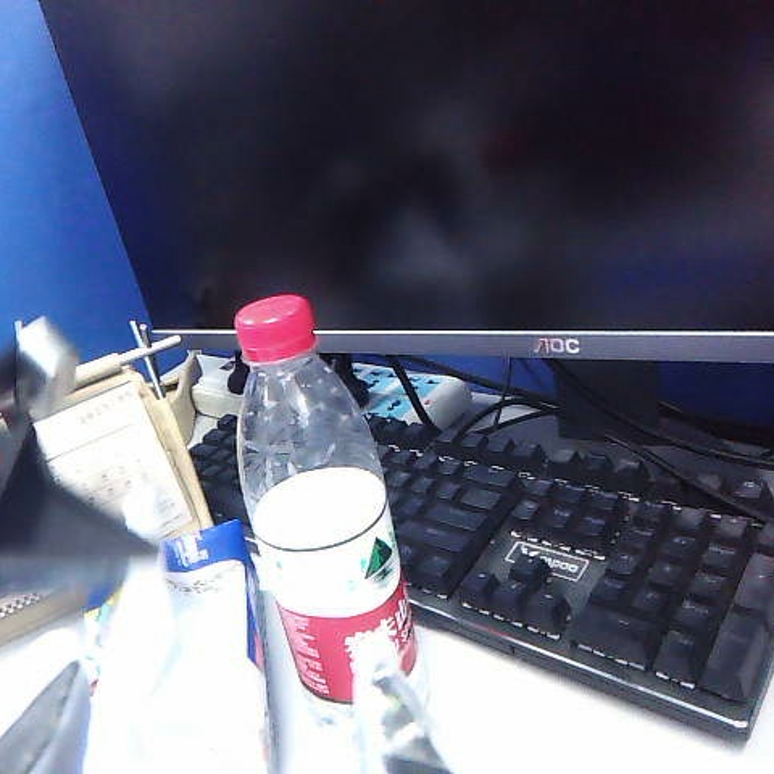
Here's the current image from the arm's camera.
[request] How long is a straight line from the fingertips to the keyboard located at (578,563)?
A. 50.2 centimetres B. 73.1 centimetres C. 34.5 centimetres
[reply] C
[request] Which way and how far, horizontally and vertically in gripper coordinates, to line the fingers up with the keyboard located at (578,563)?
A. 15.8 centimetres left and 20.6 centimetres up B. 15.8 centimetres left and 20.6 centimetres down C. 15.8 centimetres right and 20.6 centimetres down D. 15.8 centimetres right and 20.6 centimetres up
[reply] C
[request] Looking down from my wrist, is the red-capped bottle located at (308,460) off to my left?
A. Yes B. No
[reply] B
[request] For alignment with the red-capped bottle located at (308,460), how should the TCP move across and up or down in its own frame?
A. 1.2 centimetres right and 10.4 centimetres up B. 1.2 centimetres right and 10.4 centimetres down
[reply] B
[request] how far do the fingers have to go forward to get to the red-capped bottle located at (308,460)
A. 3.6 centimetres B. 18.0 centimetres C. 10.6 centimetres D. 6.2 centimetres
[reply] B
